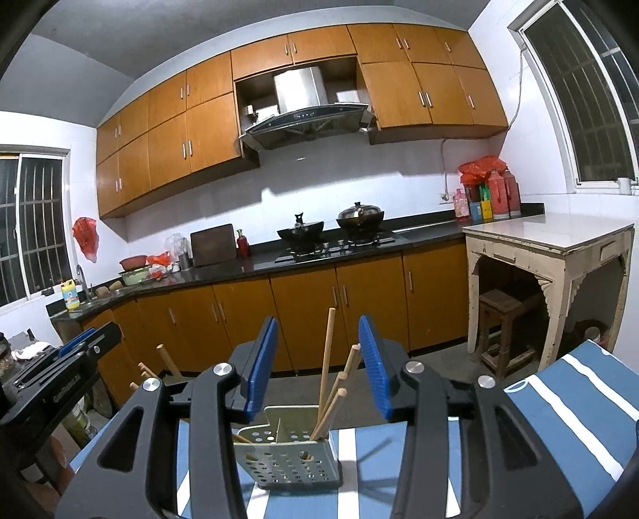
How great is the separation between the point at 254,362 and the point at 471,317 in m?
1.563

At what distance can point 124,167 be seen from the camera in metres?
1.548

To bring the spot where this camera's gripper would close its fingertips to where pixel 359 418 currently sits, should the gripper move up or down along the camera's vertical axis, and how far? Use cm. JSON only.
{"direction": "down", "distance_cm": 76.3}

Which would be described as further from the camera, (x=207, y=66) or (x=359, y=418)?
(x=207, y=66)

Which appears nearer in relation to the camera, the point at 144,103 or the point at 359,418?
the point at 359,418

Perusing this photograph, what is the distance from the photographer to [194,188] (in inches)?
75.54

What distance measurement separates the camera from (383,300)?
138.1 centimetres

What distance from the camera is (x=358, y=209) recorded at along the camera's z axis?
1.527 metres

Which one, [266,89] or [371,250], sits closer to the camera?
[371,250]

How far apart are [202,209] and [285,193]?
75.8cm

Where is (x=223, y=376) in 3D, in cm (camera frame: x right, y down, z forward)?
(-3.5, 4.3, 7.8)

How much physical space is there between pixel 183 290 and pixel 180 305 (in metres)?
0.118

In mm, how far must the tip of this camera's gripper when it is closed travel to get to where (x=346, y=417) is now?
1225

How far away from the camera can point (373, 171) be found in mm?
1802

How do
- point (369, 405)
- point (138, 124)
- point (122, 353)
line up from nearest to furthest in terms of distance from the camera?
point (369, 405) → point (122, 353) → point (138, 124)

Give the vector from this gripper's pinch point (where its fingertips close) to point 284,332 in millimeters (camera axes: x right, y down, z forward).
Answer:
(-211, 412, 1329)

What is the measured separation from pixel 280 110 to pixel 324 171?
1.917ft

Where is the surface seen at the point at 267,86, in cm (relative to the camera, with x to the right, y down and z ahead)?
(-40.5, -136.4, 156.2)

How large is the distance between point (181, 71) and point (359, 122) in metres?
1.578

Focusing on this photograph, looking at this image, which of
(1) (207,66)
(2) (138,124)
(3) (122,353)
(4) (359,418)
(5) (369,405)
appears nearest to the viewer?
(4) (359,418)

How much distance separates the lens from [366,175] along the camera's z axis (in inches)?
71.30

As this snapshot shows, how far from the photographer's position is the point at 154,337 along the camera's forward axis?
1559mm

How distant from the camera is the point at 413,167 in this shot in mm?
1769

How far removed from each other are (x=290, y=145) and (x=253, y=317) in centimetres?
132.2

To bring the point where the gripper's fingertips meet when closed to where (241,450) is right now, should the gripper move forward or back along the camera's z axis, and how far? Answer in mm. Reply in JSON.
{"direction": "forward", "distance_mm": 90}

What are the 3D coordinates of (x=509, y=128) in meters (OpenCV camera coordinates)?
(1.505, -1.035, 1.300)

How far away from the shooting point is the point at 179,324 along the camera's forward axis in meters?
1.507
